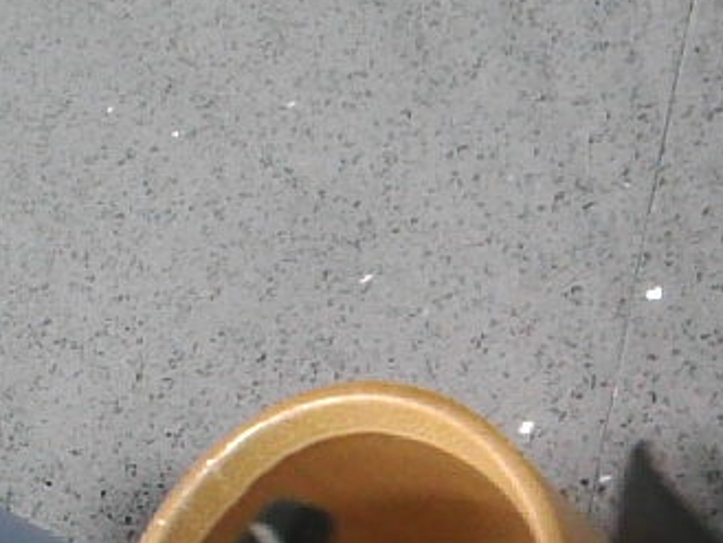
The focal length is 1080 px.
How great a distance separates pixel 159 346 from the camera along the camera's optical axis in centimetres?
40.3

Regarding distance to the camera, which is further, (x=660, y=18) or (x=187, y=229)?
(x=187, y=229)

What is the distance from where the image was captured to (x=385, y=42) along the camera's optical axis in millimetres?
425

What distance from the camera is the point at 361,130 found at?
408 millimetres

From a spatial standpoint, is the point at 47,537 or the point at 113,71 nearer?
the point at 47,537

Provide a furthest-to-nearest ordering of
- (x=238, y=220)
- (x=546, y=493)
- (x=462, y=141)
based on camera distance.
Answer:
1. (x=238, y=220)
2. (x=462, y=141)
3. (x=546, y=493)

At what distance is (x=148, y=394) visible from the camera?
0.394 m

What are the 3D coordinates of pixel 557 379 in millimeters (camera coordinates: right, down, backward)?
(58, 32, -320)

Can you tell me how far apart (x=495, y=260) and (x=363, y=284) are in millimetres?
48

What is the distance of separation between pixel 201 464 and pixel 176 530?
12 mm

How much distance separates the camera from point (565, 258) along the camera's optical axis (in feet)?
1.112

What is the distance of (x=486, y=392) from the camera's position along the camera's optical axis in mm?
329

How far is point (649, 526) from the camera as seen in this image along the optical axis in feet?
0.328

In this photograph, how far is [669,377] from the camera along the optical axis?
304mm

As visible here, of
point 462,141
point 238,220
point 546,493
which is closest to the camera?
point 546,493

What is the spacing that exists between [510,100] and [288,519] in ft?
0.968

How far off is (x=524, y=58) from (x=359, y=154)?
70 millimetres

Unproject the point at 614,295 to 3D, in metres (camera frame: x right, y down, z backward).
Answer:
(0.077, 0.007, -0.324)

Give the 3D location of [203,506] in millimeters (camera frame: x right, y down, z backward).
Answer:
(-28, 42, -197)

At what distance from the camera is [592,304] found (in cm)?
32.6

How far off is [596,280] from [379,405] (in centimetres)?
15.8

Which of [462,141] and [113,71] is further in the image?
[113,71]

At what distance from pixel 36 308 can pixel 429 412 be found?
0.297m
